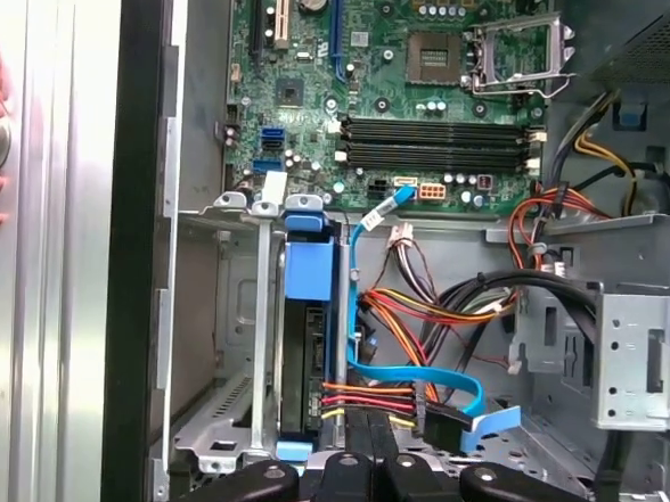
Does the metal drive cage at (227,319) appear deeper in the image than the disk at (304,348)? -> Yes.
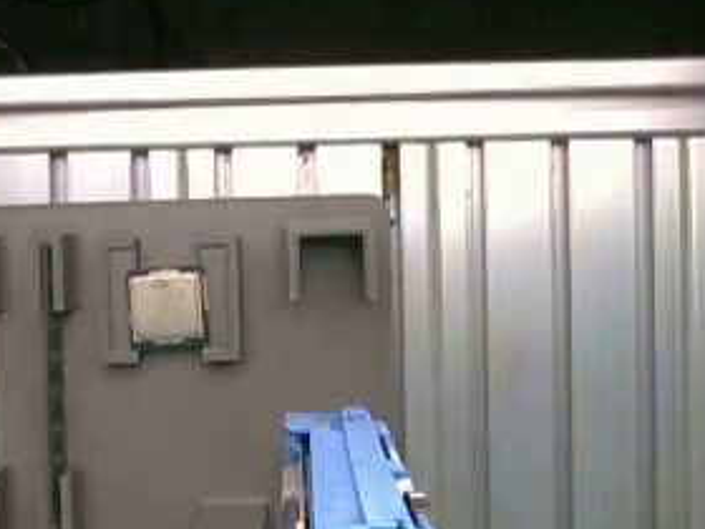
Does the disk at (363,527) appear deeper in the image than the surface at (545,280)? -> No.
